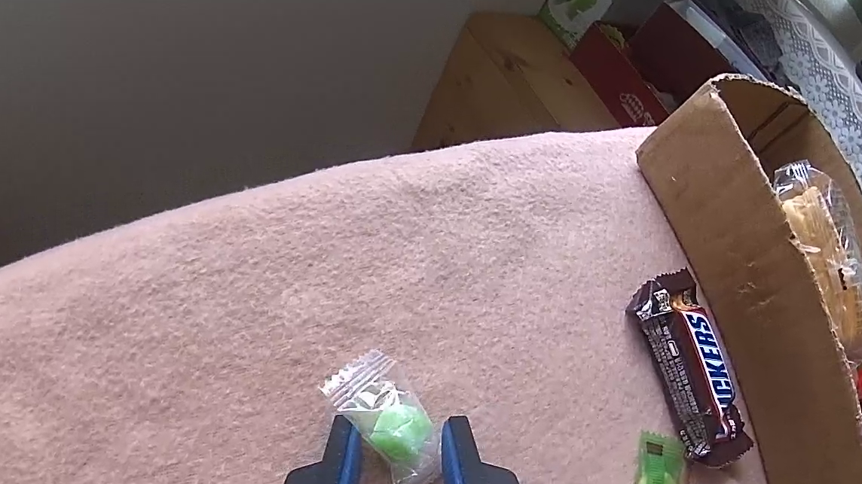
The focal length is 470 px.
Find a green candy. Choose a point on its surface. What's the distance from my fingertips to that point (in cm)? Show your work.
Where the fingertips would meet: pixel (399, 431), depth ≈ 13.1 cm
Green candy: pixel (399, 436), depth ≈ 11.2 cm
Forward = object depth - fingertip depth = 11.2 - 13.1 = -1.9 cm
Right of the fingertips ≈ 0.0 cm
Down from the fingertips ≈ -0.3 cm
Straight-line distance = √(forward² + right² + down²) = √((-1.9)² + 0.0² + (-0.3)²) = 1.9 cm
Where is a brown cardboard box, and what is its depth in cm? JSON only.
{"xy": [709, 162], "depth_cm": 15.5}
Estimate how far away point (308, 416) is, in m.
0.124
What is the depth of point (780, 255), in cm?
13.2
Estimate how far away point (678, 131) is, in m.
0.166
